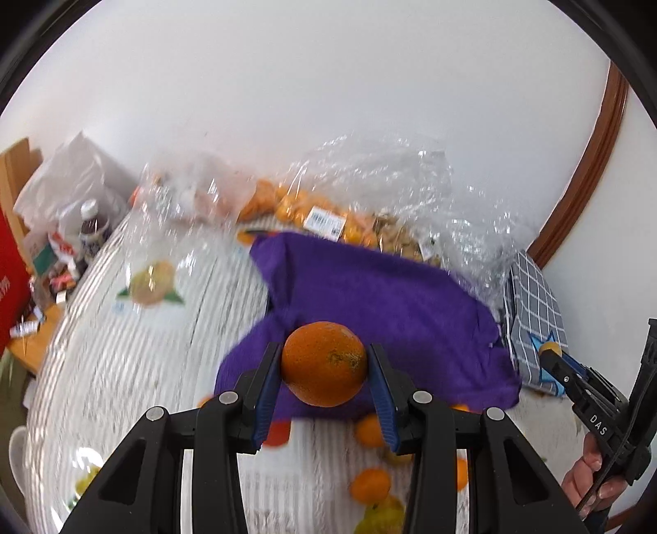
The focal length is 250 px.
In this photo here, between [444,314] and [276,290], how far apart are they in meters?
0.251

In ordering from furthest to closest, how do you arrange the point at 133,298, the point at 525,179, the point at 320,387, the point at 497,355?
the point at 525,179 > the point at 497,355 > the point at 133,298 > the point at 320,387

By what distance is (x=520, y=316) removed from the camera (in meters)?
0.363

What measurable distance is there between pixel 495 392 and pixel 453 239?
259 mm

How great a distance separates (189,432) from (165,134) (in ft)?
1.645

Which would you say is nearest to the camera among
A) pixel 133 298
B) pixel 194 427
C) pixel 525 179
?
pixel 194 427

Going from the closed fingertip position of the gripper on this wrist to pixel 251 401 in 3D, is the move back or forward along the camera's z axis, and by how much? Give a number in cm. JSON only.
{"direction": "back", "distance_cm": 5.5}

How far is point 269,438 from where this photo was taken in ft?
0.604

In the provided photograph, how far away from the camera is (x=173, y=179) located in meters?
0.268

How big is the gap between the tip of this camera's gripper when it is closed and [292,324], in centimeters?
11.9

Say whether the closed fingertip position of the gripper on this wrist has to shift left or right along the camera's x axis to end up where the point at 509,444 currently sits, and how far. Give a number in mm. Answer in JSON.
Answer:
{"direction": "right", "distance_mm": 56}

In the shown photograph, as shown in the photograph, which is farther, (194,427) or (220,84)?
(220,84)

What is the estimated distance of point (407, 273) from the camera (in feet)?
1.186

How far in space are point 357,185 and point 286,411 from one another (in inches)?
13.80

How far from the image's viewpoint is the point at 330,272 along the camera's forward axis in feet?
1.092

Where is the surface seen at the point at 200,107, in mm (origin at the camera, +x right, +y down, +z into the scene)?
(-216, -310, 319)

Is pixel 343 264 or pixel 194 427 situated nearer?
pixel 194 427

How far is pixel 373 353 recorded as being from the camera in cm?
10.9

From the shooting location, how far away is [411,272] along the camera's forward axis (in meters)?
0.362

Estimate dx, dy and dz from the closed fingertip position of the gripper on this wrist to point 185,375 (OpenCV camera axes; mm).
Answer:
(-127, 48, 65)

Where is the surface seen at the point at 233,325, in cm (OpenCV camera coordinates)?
(-9.5, 4.1, 24.9)

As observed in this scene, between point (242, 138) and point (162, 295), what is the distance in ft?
0.995

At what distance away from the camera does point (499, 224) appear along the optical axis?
292mm

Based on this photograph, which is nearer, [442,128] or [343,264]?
[343,264]

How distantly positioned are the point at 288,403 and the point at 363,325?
13.7 cm

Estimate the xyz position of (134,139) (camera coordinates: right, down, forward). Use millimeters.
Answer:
(-377, -290, 329)

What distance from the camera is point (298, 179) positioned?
0.374 meters
